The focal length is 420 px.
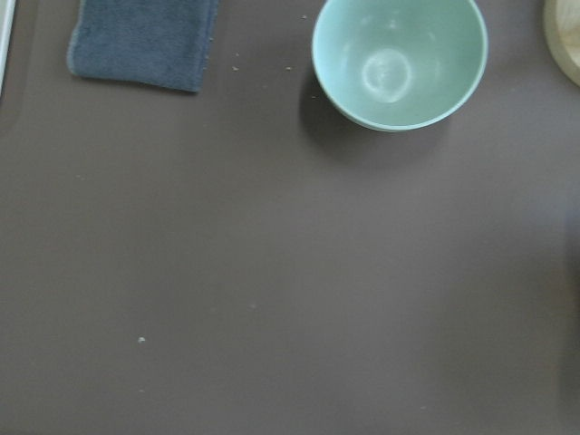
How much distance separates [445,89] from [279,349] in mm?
263

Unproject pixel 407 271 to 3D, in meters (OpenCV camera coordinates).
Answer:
(0.102, 0.049, 0.370)

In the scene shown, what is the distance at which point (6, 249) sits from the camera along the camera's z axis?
1.265ft

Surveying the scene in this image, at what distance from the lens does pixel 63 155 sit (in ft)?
1.282

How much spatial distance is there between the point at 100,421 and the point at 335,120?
0.341 meters

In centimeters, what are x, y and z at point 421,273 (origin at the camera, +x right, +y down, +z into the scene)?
(11.5, 5.0, 36.9)

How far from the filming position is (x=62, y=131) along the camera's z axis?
0.393 meters

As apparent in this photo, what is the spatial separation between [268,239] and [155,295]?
11.3 cm

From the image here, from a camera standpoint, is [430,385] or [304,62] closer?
[430,385]

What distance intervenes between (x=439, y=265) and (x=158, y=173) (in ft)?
0.874

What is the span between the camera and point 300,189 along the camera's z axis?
37.9 centimetres

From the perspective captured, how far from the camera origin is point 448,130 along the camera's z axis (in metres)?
0.378

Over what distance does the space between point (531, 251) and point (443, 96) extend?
15.7 centimetres

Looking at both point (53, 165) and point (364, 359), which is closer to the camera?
point (364, 359)

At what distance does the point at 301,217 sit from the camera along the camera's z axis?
14.86 inches

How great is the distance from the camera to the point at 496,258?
36.8cm

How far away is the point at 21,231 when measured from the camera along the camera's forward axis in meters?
0.387

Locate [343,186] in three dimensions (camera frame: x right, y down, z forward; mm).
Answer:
(48, -27, 378)

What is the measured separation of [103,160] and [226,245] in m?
0.139

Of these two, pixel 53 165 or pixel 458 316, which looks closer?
pixel 458 316

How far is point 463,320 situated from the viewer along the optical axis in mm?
365
